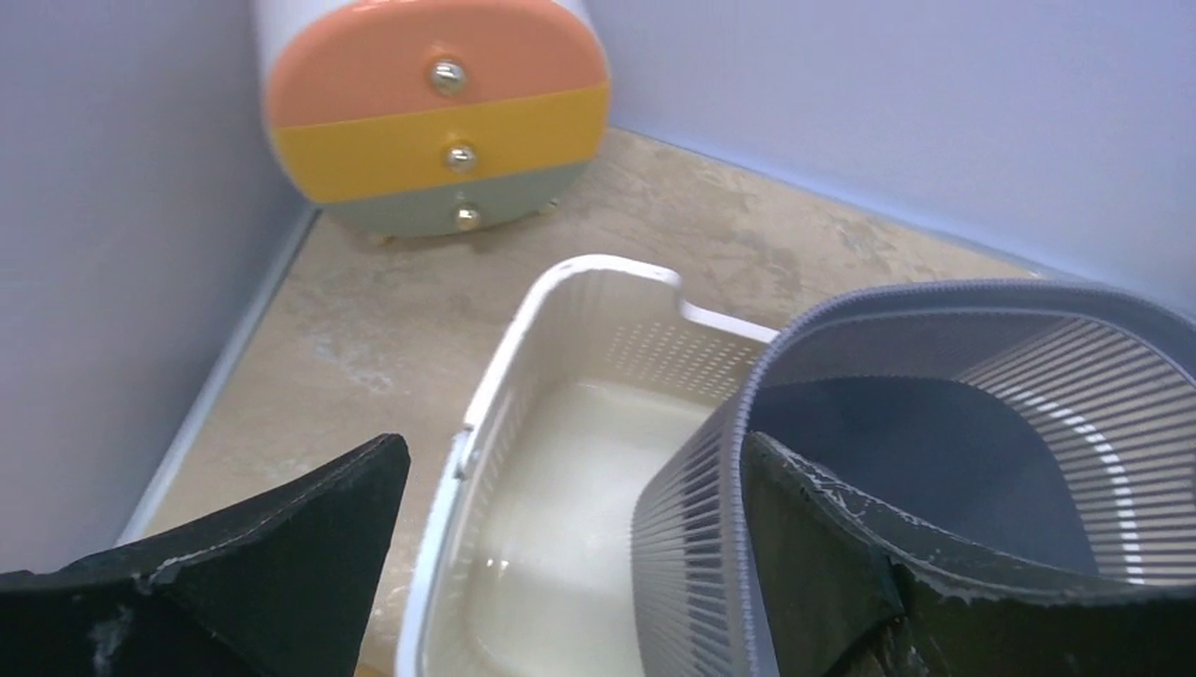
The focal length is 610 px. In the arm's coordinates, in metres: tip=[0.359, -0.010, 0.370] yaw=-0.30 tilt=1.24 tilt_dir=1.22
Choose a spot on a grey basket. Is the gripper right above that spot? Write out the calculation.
Grey basket: pixel (1074, 351)
Going straight down, the gripper lands at: (526, 549)
Error right in the image ≈ 0.247 m
Error up in the image ≈ 0.073 m
Image right, in the arm's axes = (cos(yaw), sin(yaw)) = (cos(-0.30), sin(-0.30)) = (0.955, -0.296)
Image up, in the arm's axes = (-sin(yaw), cos(yaw)) = (0.296, 0.955)
Move = error right × image right + error up × image up = 0.247 × (0.955, -0.296) + 0.073 × (0.296, 0.955) = (0.257, -0.003) m
Goal = tip + move = (0.359, -0.010) + (0.257, -0.003) = (0.616, -0.013) m
Distance to move = √(0.257² + (-0.003)²) = 0.257 m
Lined up (within 0.02 m)? 0.257 ≥ 0.02, so no
